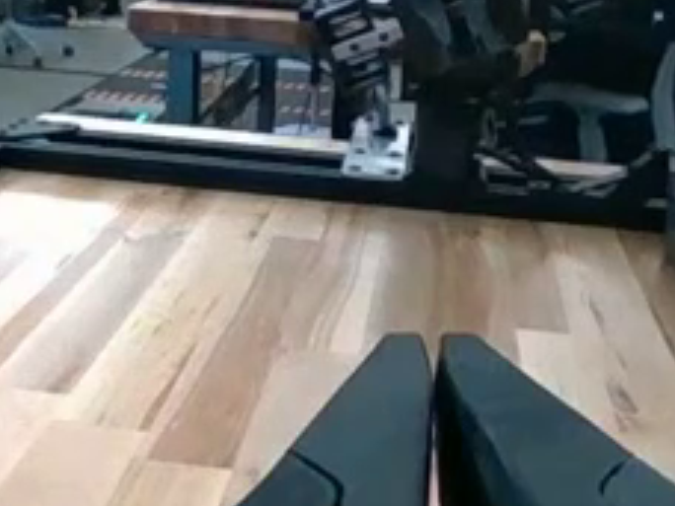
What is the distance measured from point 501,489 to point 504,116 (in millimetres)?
714

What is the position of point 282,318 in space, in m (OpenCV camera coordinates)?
(-0.032, 0.038, 0.565)

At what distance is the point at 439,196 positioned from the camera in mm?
767

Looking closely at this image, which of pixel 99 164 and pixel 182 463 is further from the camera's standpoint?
pixel 99 164

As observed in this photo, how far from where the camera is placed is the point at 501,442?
0.08m

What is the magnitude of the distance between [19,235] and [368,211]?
0.26 m

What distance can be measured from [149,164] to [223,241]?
0.15 m

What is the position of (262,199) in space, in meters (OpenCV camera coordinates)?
(-0.059, -0.043, 0.761)

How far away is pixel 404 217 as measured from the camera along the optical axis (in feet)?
2.44

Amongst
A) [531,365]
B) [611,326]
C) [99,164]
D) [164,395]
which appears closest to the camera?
[164,395]

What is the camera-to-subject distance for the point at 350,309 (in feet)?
1.90

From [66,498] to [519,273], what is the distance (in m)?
0.36

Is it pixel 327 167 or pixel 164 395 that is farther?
pixel 327 167

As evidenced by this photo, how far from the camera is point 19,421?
0.45m

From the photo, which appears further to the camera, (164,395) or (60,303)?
(60,303)

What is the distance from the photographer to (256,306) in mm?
576

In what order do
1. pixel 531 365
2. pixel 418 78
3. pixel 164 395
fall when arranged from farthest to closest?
pixel 418 78
pixel 531 365
pixel 164 395

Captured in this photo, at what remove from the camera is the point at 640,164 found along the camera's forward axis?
0.75 metres

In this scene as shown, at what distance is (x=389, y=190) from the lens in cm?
76.7

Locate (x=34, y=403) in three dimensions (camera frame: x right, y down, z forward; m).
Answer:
(-0.144, 0.071, 0.461)

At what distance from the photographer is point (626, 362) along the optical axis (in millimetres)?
538

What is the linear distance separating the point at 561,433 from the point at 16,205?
2.234 feet

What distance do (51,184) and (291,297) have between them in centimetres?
26.9
